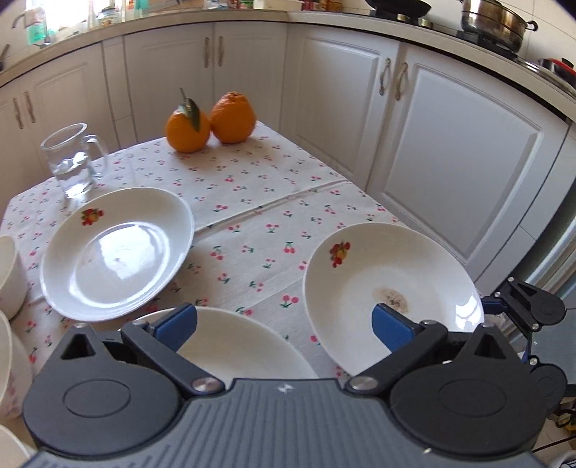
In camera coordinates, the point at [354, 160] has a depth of 1067mm.
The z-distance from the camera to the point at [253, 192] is 354mm.
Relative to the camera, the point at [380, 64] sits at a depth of 742mm.
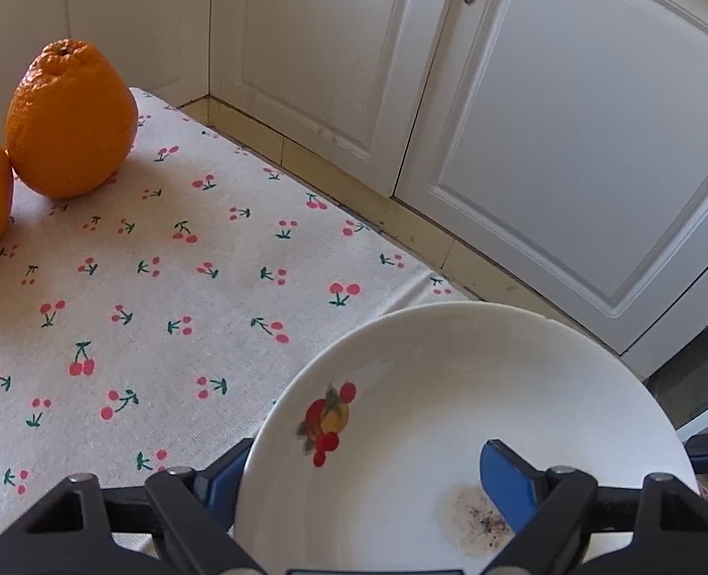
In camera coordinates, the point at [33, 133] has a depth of 185mm.
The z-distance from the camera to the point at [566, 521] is 70mm.
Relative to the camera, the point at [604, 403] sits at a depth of 158mm.
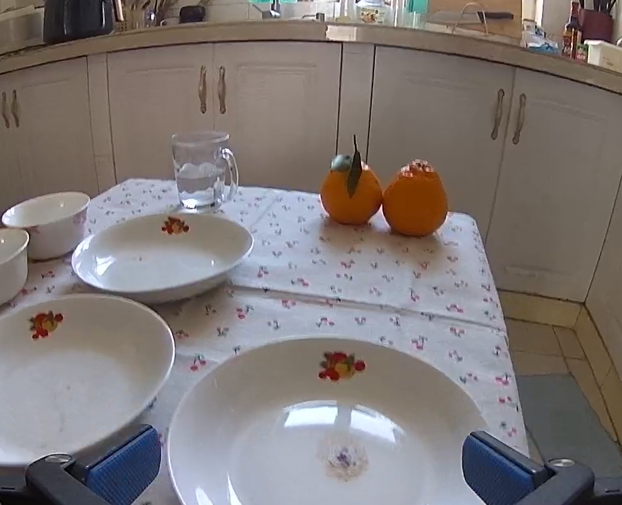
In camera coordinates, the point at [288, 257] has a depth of 509mm.
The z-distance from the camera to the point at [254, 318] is 399mm.
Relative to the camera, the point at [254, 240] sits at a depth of 546mm.
